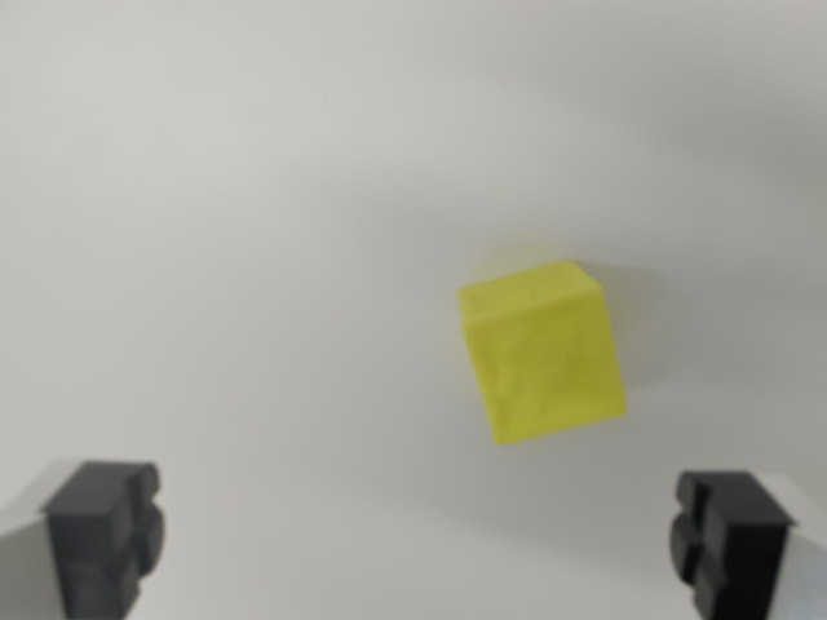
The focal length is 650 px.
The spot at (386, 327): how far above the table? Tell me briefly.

Its height is 0.0 cm.

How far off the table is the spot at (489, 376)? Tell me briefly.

Its height is 4.8 cm.

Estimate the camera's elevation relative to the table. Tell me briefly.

The camera is at 28.9 cm.

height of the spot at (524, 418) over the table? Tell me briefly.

It's 4.7 cm up.

